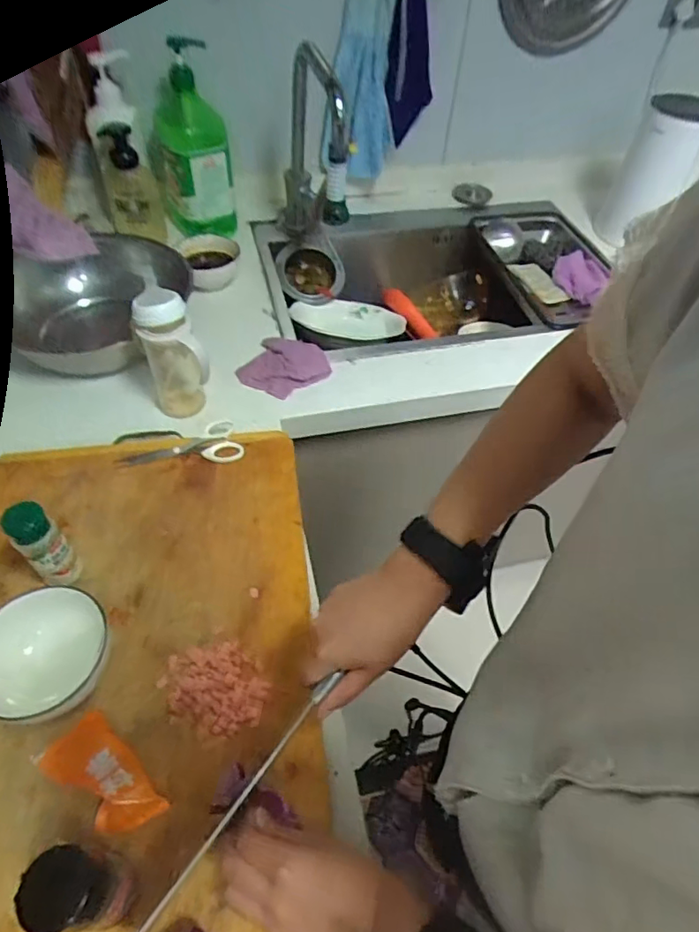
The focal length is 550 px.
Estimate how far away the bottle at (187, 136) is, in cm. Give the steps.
Edges: (175, 35), (200, 235)
Real size parallel to the image plane ≈ 32.9 cm
Size in pixels = √((200 − 175)² + (235 − 35)²) = 202 px
Distance = focal length × real size / size in pixels = 550 × 32.9 / 202 = 89.6 cm
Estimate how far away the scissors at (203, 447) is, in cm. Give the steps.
Edges: (120, 460), (239, 443)
Real size parallel to the image plane ≈ 15.1 cm
Size in pixels = √((239 − 120)² + (460 − 443)²) = 120 px
Distance = focal length × real size / size in pixels = 550 × 15.1 / 120 = 69.2 cm
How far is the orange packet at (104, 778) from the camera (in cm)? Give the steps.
Edges: (63, 734), (143, 825)
Real size parallel to the image plane ≈ 9.9 cm
Size in pixels = √((143 − 63)² + (825 − 734)²) = 121 px
Distance = focal length × real size / size in pixels = 550 × 9.9 / 121 = 45.0 cm
